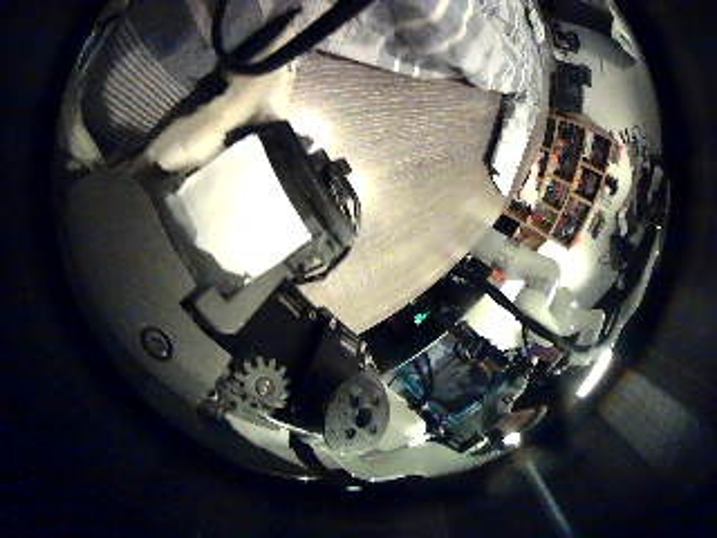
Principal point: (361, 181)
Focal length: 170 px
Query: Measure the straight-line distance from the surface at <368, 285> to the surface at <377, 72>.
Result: 15.9 cm.
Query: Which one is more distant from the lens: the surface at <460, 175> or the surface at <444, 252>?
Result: The surface at <444, 252>.
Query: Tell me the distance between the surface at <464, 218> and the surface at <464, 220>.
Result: 0.7 cm.
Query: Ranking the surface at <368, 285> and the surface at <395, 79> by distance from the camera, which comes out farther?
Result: The surface at <368, 285>.
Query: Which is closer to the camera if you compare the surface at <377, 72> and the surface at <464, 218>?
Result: The surface at <377, 72>.
